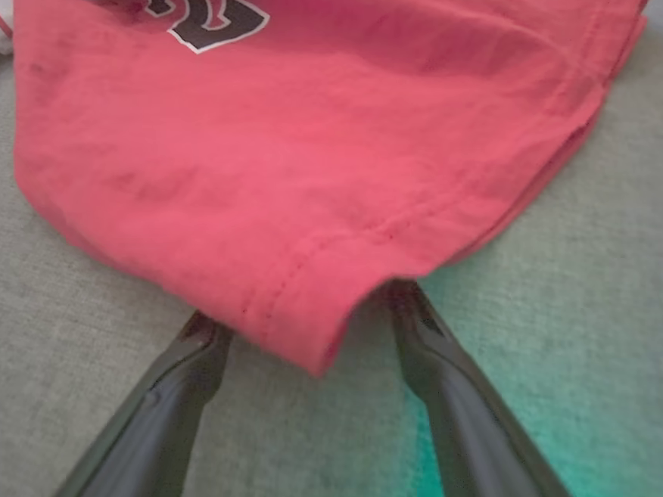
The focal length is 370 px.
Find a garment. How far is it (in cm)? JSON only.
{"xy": [303, 116], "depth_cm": 13.5}
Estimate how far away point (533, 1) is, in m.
0.15
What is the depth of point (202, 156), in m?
0.10
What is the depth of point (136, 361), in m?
0.10
